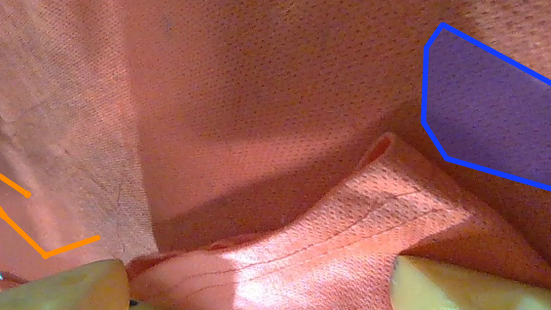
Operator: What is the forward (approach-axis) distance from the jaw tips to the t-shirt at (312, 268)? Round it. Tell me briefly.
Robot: About 1 centimeter along the axis.
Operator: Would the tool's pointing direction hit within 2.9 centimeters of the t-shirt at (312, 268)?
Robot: yes
